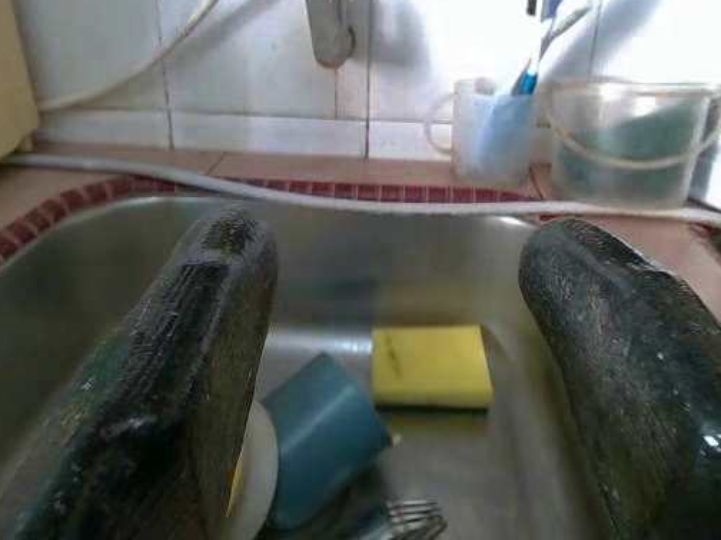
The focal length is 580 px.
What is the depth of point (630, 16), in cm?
47.0
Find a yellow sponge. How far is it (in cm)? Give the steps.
Location: (425, 367)
Edges: (372, 367), (487, 367)
Span in the image = 487 - 372 = 115 px
Real span ≈ 9.2 cm
Distance = focal length · real span / span in the image = 580 · 9.2 / 115 = 46.4 cm
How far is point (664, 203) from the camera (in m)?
0.41
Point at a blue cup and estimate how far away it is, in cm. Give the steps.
Location: (331, 429)
Edges: (264, 399), (344, 487)
Span in the image = √((344 - 264)² + (487 - 399)²) = 119 px
Real span ≈ 7.6 cm
Distance = focal length · real span / span in the image = 580 · 7.6 / 119 = 37.0 cm
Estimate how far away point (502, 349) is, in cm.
47.7
